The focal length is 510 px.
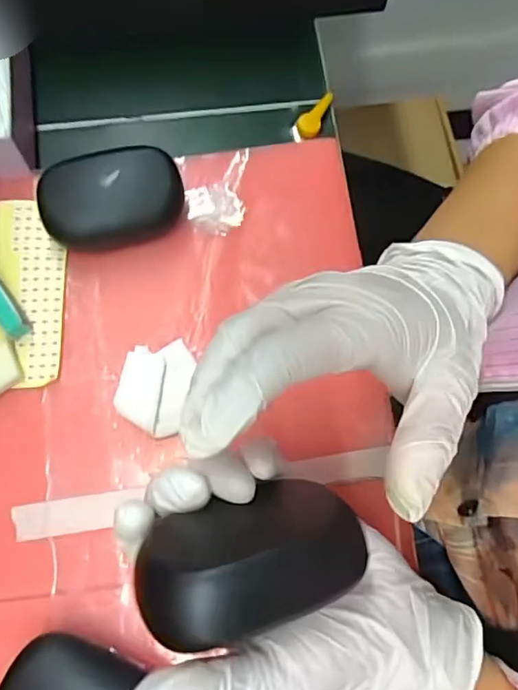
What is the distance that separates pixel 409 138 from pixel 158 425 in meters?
0.506

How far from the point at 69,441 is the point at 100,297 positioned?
9.1 cm

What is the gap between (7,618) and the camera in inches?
10.24

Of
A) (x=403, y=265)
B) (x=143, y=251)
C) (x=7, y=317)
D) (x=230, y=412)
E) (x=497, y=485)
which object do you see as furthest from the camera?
(x=143, y=251)

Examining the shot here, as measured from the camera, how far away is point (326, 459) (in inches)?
11.60

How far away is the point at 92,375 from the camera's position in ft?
0.989

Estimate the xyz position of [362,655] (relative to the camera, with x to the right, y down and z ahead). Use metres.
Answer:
(0.037, 0.112, 0.177)

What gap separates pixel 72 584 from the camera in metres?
0.268

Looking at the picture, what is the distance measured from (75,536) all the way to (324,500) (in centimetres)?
15.7

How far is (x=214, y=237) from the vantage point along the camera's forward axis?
332mm

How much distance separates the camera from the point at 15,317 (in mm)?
295

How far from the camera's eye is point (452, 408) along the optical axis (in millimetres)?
187

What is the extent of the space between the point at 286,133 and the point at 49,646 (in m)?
0.358

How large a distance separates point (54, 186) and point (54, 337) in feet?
0.288

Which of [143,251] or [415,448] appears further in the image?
[143,251]

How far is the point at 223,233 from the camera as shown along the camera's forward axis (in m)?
0.332

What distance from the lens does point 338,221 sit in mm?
353

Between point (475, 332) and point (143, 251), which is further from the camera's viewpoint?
point (143, 251)

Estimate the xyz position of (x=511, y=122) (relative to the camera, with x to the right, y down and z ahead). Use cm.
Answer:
(13.9, -12.2, 30.1)

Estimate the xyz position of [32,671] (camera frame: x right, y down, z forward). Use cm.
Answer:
(-10.9, 15.8, 23.0)

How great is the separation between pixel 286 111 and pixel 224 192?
88 mm

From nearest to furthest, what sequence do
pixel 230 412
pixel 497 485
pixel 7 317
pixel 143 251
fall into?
pixel 230 412, pixel 497 485, pixel 7 317, pixel 143 251
